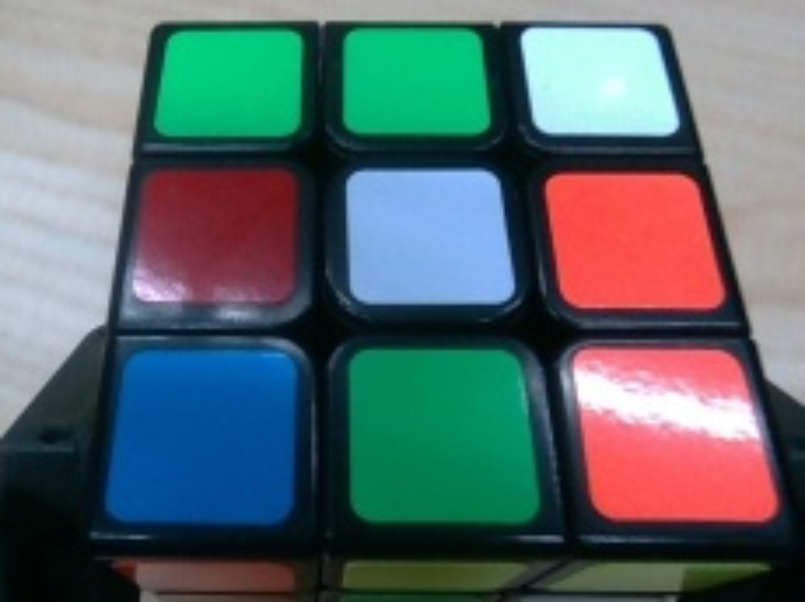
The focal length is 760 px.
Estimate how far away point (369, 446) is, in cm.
6.3
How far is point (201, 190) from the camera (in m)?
0.076
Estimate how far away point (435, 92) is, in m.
0.080
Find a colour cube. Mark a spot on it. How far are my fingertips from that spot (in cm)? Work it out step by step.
Where the fingertips would meet: pixel (373, 390), depth ≈ 11.2 cm
Colour cube: pixel (435, 428), depth ≈ 6.4 cm
Forward = object depth − fingertip depth = 6.4 − 11.2 = -4.8 cm
Right of the fingertips ≈ 0.1 cm
Down from the fingertips ≈ 0.0 cm
Distance = √(forward² + right² + down²) = √((-4.8)² + 0.1² + 0.0²) = 4.8 cm
